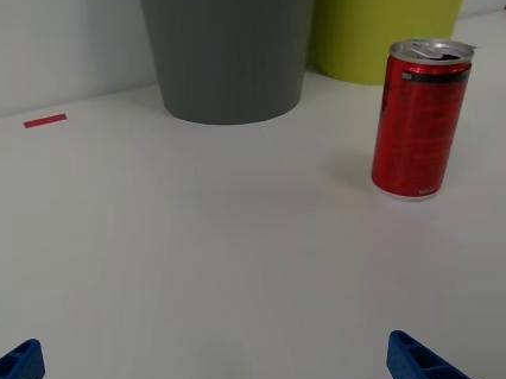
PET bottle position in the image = no PET bottle visible
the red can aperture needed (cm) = 5
